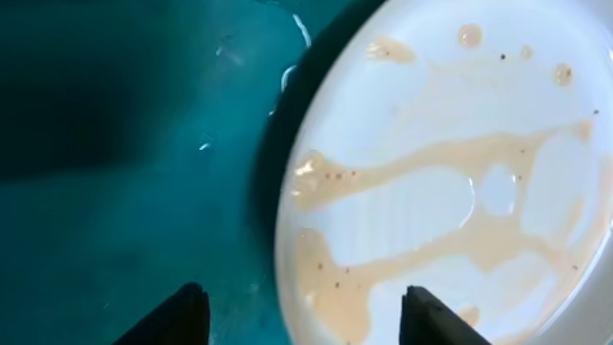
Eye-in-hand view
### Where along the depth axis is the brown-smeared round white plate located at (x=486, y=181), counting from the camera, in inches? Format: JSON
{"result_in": 6.6}

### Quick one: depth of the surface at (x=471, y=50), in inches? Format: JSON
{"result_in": 5.9}

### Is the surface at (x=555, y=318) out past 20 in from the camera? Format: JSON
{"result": false}

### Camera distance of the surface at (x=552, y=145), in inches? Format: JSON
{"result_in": 6.8}

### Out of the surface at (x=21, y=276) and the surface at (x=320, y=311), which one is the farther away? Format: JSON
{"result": "surface at (x=320, y=311)"}

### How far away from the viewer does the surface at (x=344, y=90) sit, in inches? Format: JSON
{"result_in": 5.4}

